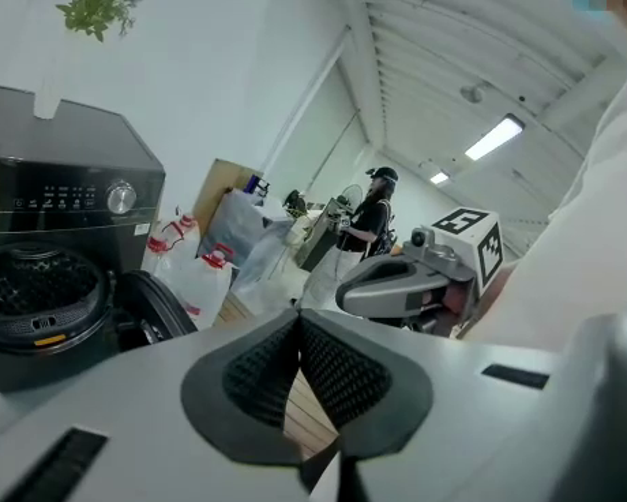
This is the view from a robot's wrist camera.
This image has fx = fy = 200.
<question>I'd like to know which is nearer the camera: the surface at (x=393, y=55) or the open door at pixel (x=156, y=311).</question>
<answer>the open door at pixel (x=156, y=311)</answer>
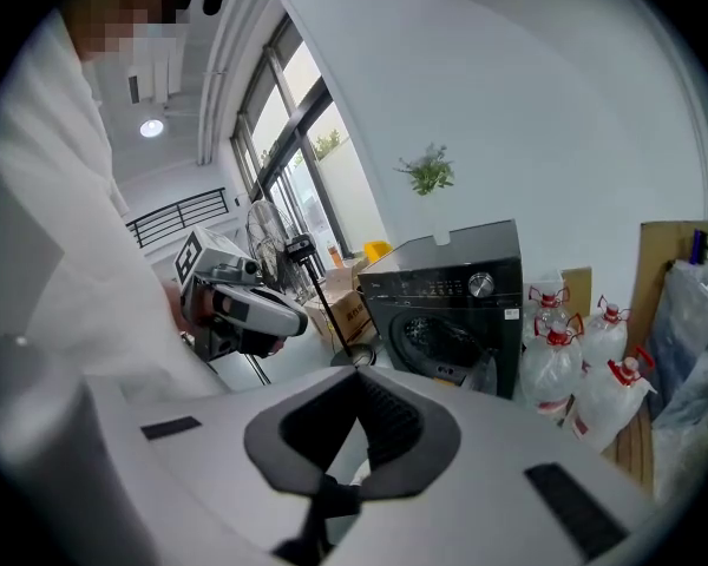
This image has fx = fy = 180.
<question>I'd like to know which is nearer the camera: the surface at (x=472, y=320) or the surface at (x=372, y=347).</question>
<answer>the surface at (x=472, y=320)</answer>
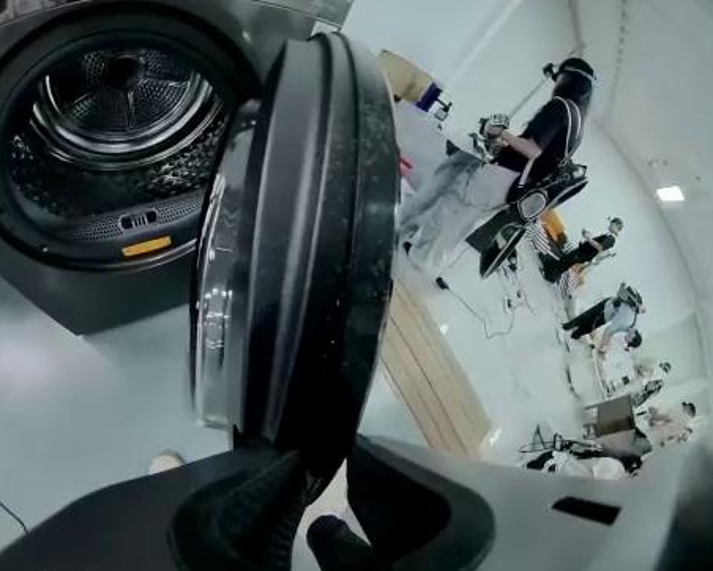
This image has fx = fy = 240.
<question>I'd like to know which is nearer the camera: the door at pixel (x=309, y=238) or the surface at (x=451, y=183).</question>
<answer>the door at pixel (x=309, y=238)</answer>
